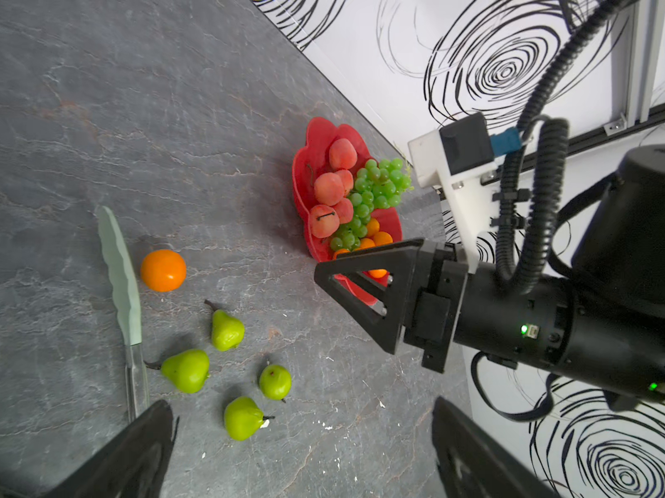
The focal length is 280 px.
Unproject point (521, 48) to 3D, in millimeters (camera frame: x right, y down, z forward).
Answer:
(340, -343, 554)

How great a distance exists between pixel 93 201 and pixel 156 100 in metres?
0.12

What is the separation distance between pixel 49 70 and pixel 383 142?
1.891 ft

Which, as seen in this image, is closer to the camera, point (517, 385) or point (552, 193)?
point (552, 193)

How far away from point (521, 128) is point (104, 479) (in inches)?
9.55

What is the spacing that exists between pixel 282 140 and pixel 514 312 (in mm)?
325

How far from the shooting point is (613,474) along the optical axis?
605 millimetres

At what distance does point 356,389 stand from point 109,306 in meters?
0.32

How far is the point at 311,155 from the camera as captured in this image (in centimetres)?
40.0

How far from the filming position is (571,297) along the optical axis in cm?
17.5

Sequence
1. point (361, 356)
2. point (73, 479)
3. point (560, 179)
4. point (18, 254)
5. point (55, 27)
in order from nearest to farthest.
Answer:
point (73, 479) → point (560, 179) → point (18, 254) → point (55, 27) → point (361, 356)

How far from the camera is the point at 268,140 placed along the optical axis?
0.36 meters

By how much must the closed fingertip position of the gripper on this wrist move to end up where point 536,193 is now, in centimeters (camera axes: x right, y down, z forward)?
(10.1, -7.5, 4.2)

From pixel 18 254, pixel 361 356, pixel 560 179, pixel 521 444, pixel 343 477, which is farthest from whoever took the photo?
pixel 521 444

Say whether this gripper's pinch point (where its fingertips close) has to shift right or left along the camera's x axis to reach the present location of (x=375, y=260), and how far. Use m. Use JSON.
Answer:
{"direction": "right", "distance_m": 0.039}

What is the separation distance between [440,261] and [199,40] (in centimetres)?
34.6

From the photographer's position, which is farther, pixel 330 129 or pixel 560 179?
pixel 330 129

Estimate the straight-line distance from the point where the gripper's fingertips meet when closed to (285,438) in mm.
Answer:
238

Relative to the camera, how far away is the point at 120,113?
0.23m

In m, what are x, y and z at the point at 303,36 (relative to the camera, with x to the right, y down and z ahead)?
(-0.055, -0.352, 0.494)

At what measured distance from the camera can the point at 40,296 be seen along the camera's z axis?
0.533 ft

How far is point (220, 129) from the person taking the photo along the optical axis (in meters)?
0.31

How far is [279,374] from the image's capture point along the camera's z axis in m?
0.27

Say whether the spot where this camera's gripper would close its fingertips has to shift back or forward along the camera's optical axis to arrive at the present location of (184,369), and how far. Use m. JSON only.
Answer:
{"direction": "forward", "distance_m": 0.106}

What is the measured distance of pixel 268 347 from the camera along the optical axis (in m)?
0.29

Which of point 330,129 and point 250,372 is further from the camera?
point 330,129

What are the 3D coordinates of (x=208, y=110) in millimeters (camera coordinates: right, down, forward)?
(-139, -144, 298)
